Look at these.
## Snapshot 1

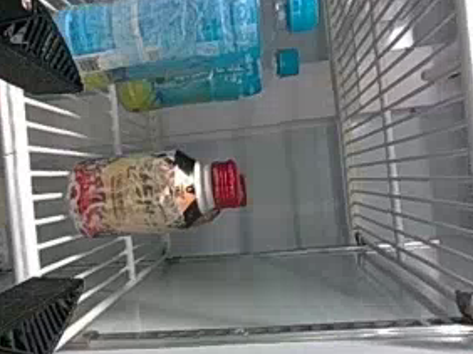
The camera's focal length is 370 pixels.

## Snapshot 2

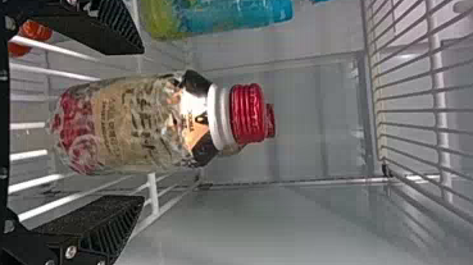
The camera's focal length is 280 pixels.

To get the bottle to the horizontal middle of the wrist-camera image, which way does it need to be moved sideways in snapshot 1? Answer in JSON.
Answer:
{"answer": "right"}
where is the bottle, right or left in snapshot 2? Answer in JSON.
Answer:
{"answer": "left"}
